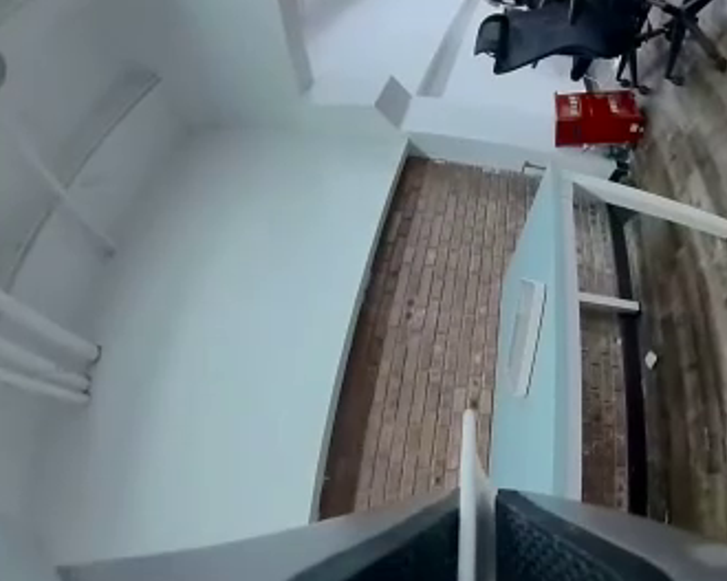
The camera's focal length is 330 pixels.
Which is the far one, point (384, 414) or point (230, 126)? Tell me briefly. Looks like point (230, 126).
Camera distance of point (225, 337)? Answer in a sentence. It's 1.68m away.
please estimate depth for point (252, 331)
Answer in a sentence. It's about 1.67m away.
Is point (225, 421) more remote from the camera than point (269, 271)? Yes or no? No.
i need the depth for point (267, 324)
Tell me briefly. Roughly 1.67m from the viewpoint.
